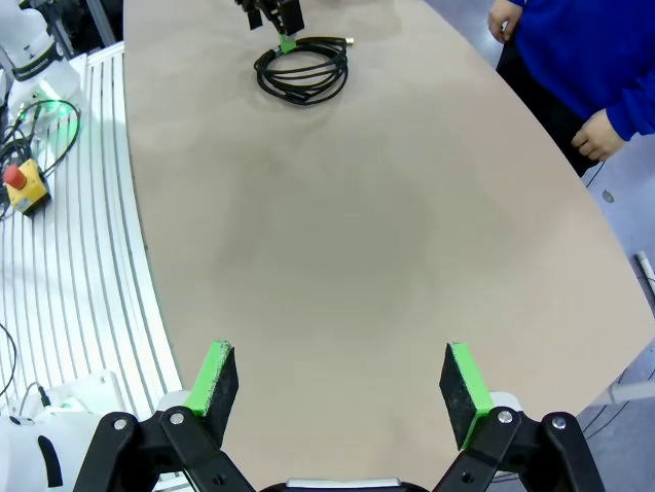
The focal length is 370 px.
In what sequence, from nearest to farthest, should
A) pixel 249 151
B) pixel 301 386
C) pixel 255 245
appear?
pixel 301 386, pixel 255 245, pixel 249 151

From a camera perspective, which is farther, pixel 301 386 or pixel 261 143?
pixel 261 143

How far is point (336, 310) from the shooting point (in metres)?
0.383

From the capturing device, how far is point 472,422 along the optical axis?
10.4 centimetres

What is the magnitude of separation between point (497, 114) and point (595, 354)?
375 millimetres

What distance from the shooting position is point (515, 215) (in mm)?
439

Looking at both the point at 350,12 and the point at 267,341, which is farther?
the point at 350,12

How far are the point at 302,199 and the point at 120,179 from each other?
1.312ft

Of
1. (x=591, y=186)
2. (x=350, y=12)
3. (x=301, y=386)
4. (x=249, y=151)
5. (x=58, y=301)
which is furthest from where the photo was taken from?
(x=591, y=186)

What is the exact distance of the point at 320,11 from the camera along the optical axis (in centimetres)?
59.6

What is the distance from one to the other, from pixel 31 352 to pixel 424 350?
621 mm

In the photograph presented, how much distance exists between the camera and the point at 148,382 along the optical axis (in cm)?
47.2

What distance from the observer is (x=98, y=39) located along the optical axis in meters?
1.749

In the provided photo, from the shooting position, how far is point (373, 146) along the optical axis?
46.8cm

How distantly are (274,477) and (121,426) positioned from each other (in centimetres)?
28.1

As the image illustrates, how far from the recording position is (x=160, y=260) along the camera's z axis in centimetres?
39.5

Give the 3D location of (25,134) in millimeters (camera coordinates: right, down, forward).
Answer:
(-688, -258, 616)

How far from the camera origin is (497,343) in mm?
374

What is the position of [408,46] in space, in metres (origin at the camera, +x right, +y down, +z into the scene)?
(0.138, -0.340, 0.563)

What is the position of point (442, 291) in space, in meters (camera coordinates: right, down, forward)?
(0.127, 0.050, 0.395)

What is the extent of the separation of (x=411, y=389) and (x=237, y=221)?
0.265 meters

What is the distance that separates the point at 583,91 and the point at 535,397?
2.021ft
